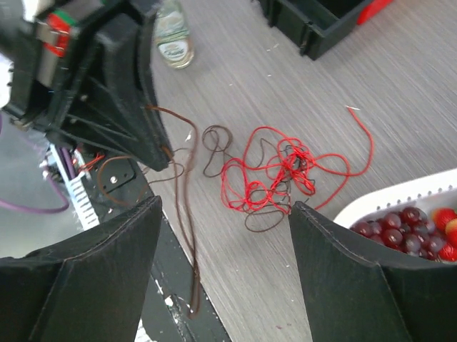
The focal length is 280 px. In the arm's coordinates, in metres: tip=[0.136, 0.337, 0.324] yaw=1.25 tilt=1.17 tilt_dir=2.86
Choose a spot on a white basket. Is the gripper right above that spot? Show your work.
White basket: pixel (429, 192)
Where the gripper would land: (243, 238)
Gap right in the picture ≈ 0.207 m
Gap up in the picture ≈ 0.040 m
Picture right, in the arm's axes = (cos(yaw), sin(yaw)) = (cos(1.25), sin(1.25)) = (0.315, 0.949)
Picture up, in the arm's axes = (-sin(yaw), cos(yaw)) = (-0.949, 0.315)
Move = gap right * picture right + gap up * picture up = 0.207 * (0.315, 0.949) + 0.040 * (-0.949, 0.315) = (0.027, 0.209) m
Goal = tip + move = (0.136, 0.337) + (0.027, 0.209) = (0.163, 0.546) m
Distance to move = sqrt(0.027^2 + 0.209^2) = 0.211 m
Lined up (within 0.02 m)? 0.211 >= 0.02, so no
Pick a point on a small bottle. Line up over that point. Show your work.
Small bottle: pixel (172, 37)
Where the gripper would land: (243, 238)
Gap right in the picture ≈ -0.110 m
Gap up in the picture ≈ 0.311 m
Picture right, in the arm's axes = (cos(yaw), sin(yaw)) = (cos(1.25), sin(1.25)) = (0.315, 0.949)
Picture up, in the arm's axes = (-sin(yaw), cos(yaw)) = (-0.949, 0.315)
Move = gap right * picture right + gap up * picture up = -0.110 * (0.315, 0.949) + 0.311 * (-0.949, 0.315) = (-0.330, -0.006) m
Goal = tip + move = (0.136, 0.337) + (-0.330, -0.006) = (-0.194, 0.331) m
Distance to move = sqrt((-0.330)^2 + (-0.006)^2) = 0.330 m
Lined up before moving (within 0.02 m)? 0.330 >= 0.02, so no
